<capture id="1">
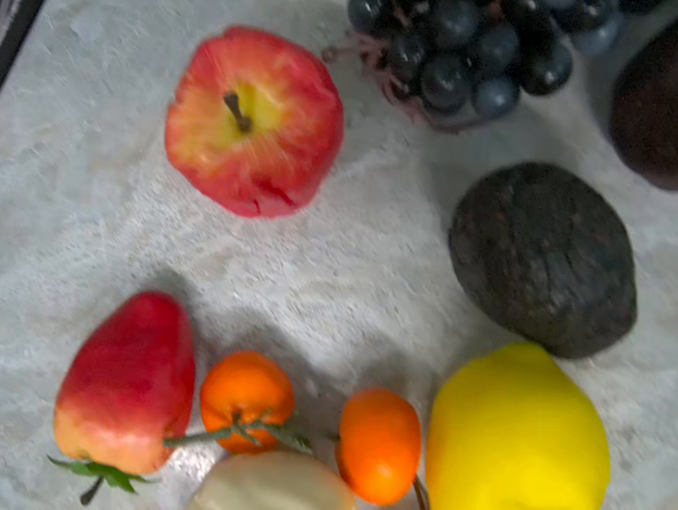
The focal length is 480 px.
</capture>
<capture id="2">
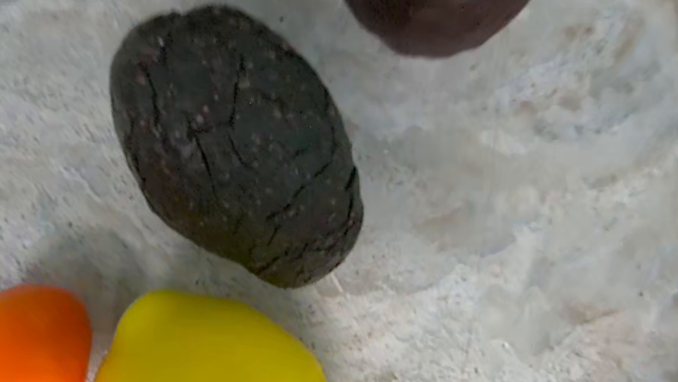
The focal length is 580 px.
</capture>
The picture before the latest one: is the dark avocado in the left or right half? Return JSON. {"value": "right"}
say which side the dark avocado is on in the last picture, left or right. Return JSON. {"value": "left"}
